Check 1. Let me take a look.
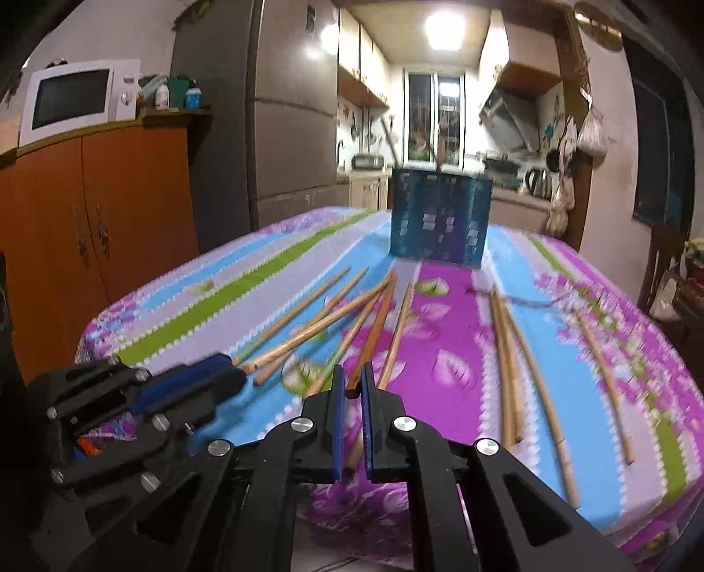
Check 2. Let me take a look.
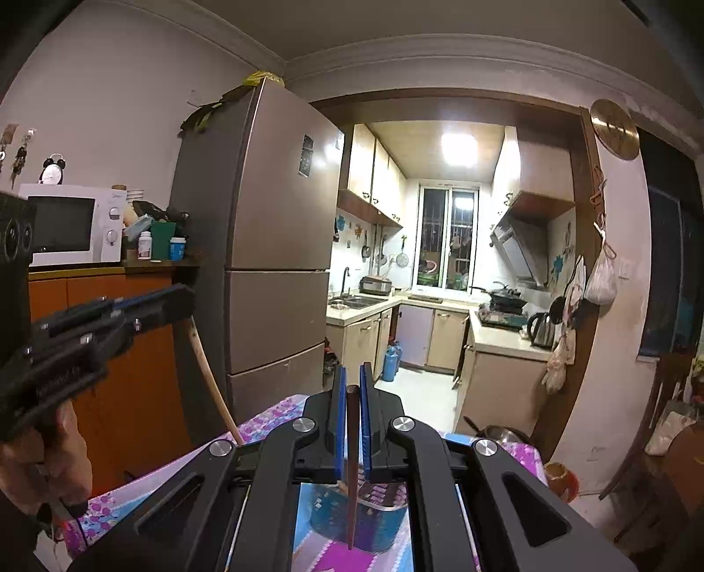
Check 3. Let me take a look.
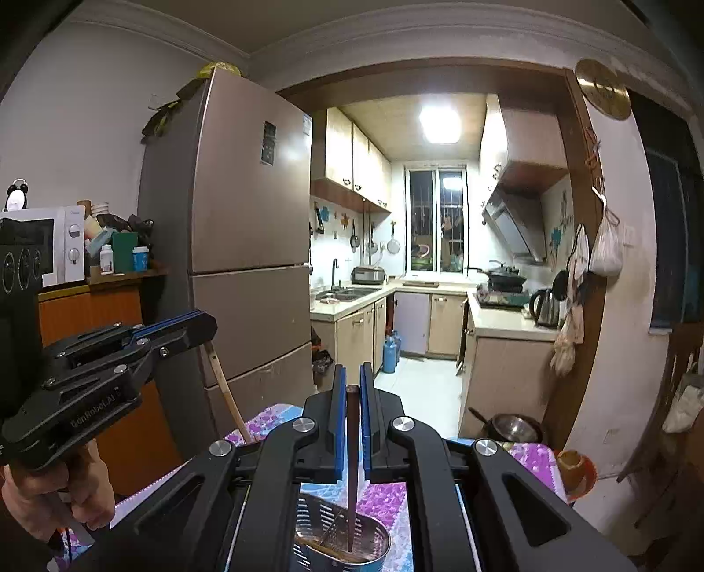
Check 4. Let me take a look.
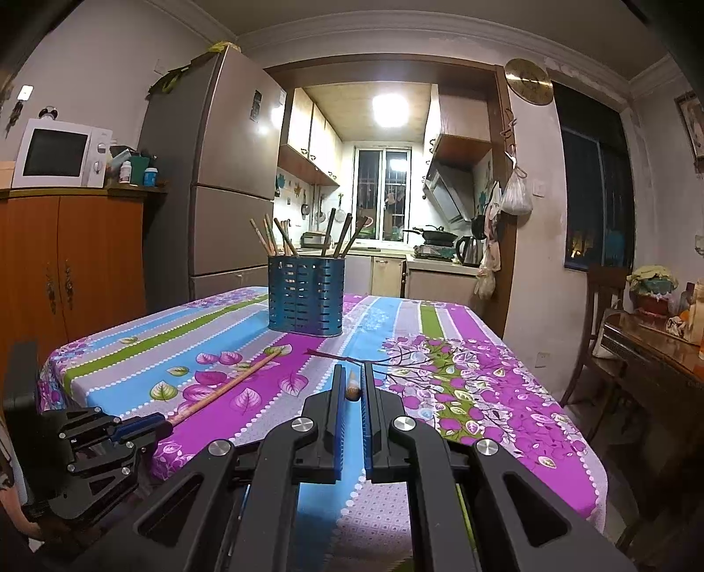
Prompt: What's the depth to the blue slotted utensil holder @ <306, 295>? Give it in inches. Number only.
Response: 18.5

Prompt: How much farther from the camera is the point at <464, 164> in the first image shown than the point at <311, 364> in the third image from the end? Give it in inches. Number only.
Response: 65.8

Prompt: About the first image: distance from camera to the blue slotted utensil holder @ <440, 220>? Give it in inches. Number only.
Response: 14.0

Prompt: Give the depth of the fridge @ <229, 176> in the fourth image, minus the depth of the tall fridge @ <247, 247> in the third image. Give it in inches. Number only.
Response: 5.8

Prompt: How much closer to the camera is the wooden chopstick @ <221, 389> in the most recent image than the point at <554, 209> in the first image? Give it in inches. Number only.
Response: 32.1

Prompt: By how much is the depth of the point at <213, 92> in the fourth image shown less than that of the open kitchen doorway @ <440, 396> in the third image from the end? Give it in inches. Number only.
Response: 63.2

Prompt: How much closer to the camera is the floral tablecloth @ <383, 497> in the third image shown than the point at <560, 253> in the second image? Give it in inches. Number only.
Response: 38.8

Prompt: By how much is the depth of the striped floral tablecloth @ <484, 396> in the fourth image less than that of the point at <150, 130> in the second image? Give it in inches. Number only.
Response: 20.3

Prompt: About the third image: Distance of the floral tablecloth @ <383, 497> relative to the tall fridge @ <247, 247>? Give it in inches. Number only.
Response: 31.0

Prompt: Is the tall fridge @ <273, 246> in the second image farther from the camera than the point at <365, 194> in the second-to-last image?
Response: no

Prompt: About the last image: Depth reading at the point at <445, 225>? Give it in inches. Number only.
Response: 124.9

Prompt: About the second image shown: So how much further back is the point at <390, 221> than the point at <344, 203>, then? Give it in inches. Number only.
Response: 27.1

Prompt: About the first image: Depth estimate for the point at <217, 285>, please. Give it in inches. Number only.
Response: 12.5

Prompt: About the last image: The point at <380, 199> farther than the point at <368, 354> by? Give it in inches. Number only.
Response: 122.4

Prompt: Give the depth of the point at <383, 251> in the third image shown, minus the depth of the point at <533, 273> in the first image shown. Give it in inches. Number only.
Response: 116.0

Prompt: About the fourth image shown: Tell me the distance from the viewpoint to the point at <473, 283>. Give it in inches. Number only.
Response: 62.5

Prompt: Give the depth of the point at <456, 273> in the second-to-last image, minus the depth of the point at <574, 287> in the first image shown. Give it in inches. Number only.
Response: 111.2

